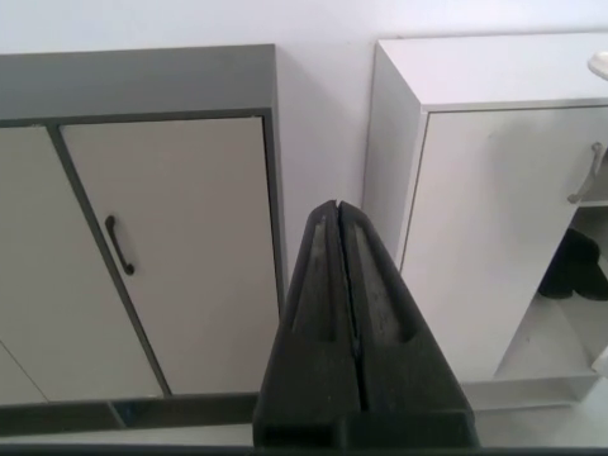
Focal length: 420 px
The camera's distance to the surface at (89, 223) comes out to 20.4 in.
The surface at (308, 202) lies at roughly 33.2 in from the camera.
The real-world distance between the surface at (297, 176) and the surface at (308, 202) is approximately 2.7 in.
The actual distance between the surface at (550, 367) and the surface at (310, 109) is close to 27.6 in.
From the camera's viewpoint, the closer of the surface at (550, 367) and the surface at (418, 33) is the surface at (418, 33).
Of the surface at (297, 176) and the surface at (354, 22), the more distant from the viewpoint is the surface at (297, 176).
